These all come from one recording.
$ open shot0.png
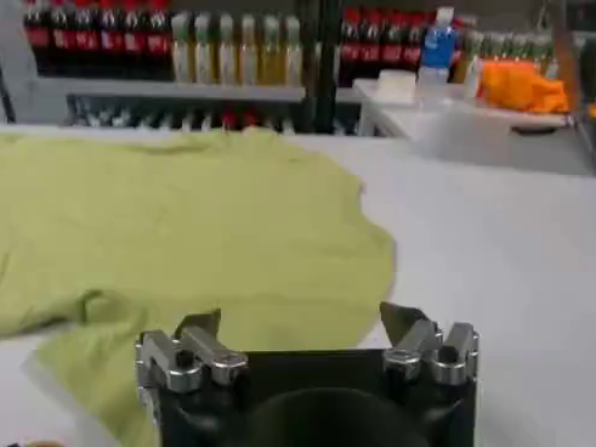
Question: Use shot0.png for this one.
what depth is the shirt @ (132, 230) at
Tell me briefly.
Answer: 38.3cm.

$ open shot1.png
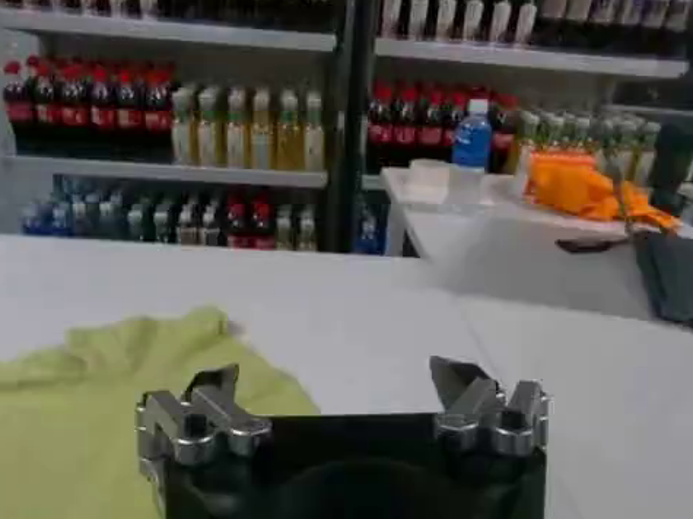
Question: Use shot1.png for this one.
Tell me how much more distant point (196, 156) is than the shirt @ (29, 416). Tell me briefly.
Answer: 99.0cm more distance.

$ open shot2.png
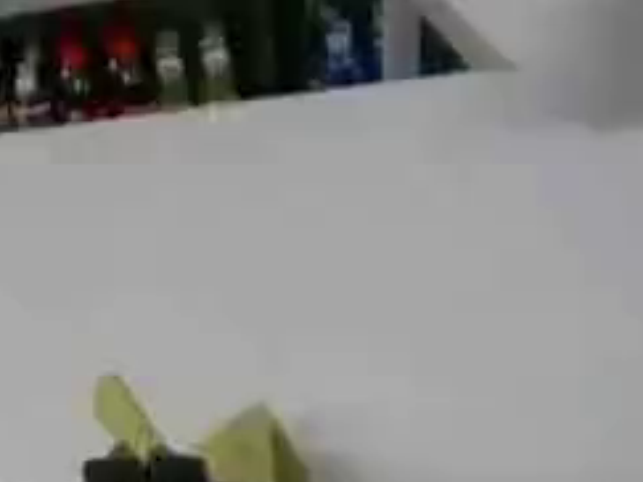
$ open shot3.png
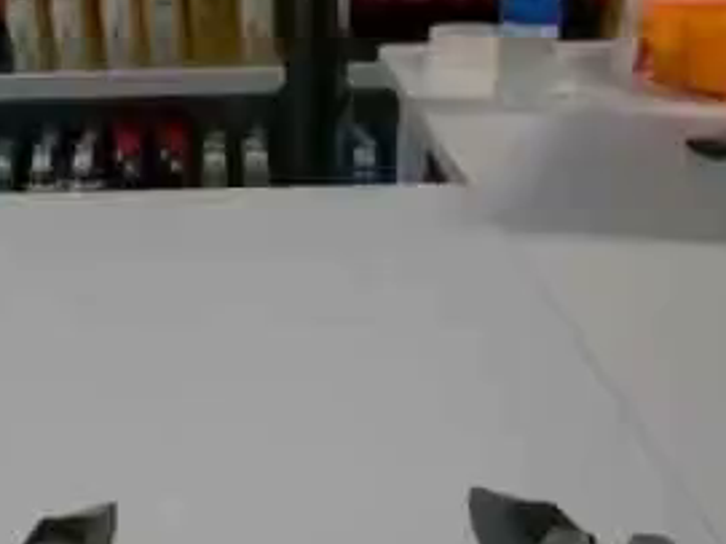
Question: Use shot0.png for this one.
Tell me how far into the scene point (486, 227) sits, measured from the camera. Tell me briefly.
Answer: Approximately 44.1cm.

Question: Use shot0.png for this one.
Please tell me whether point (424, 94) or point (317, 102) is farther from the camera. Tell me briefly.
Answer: Looks like point (317, 102).

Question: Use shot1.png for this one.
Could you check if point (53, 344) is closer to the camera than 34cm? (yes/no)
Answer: No

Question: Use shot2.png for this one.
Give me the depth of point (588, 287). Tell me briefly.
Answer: 39.9cm.

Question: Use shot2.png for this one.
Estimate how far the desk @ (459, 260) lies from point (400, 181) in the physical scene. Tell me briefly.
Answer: Straight line: 8.4cm.

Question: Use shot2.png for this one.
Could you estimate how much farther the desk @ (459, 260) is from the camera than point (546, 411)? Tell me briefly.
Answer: Looks like 8.9cm.

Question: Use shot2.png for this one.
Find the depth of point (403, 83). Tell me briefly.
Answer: Roughly 61.0cm from the viewpoint.

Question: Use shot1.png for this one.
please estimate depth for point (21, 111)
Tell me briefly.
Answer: I'd say 125.4cm.

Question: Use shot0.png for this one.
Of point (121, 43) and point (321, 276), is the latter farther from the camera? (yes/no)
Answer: No

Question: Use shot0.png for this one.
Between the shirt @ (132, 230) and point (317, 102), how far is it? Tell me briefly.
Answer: My estimate is 100.0cm.

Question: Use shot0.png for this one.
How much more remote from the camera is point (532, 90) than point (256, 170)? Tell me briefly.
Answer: Something like 41.0cm.

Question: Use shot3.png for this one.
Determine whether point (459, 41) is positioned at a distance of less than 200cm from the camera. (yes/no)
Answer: Yes

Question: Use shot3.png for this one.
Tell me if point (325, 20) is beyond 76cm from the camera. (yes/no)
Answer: Yes

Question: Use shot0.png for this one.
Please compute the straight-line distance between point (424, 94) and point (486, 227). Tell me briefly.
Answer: About 56.4cm, straight-line.

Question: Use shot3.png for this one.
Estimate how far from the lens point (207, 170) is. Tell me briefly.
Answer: Close to 147.3cm.

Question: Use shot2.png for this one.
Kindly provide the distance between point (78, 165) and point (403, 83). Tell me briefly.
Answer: I'd say 22.3cm.

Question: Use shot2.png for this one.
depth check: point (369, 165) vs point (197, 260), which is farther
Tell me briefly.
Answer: Point (369, 165) is more distant.

